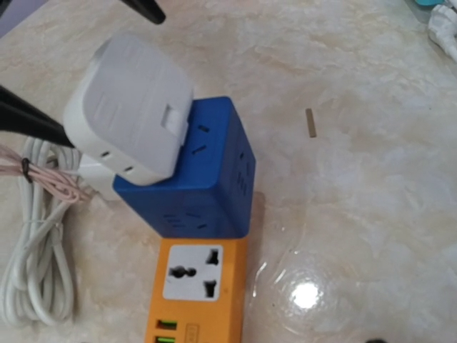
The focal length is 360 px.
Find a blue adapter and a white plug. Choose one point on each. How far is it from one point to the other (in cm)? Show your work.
Blue adapter: pixel (203, 201), depth ≈ 17.6 cm
White plug: pixel (126, 114), depth ≈ 15.3 cm
Offset in the image plane ≈ 5.1 cm
Depth offset = 17.6 - 15.3 = 2.3 cm
Straight-line distance = sqrt(offset in the image plane^2 + depth offset^2) = sqrt(5.1^2 + 2.3^2) = 5.6 cm
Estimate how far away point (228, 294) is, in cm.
19.7
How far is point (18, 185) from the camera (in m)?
0.334
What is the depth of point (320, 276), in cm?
21.9
